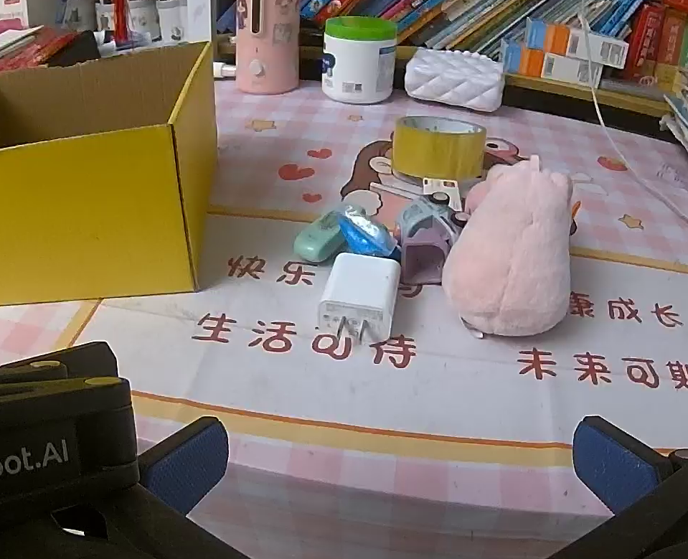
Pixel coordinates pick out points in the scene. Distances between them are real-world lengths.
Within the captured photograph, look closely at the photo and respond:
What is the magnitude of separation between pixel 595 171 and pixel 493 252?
33.3cm

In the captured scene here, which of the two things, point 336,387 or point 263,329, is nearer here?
point 336,387

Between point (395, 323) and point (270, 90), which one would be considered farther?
point (270, 90)

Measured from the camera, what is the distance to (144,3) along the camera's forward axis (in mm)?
875

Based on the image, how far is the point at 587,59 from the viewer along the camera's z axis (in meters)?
0.662

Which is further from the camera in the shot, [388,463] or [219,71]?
[219,71]

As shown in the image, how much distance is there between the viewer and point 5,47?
0.700 m

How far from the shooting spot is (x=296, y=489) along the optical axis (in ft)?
0.823

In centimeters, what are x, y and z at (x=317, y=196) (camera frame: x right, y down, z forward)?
(-2.4, -7.2, 46.4)

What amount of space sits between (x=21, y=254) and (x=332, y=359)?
0.222 metres

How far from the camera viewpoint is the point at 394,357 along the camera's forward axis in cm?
31.6

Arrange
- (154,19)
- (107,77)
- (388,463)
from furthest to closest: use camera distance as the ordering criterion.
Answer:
1. (154,19)
2. (107,77)
3. (388,463)

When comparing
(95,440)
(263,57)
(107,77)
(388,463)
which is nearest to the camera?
(95,440)

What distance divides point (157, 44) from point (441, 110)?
0.578 meters

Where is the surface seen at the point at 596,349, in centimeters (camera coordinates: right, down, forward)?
(16.5, 4.6, 32.3)

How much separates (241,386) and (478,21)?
65.7 centimetres

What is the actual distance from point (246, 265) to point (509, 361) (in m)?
0.193

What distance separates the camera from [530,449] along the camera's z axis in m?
0.263

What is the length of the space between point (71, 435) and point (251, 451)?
0.200 meters

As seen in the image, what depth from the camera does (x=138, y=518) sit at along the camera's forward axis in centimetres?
6.9

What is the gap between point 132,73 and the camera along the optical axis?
1.513ft

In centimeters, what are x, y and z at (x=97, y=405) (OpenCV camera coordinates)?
(-3.9, 1.9, 7.5)

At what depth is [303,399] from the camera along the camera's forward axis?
28.8 centimetres
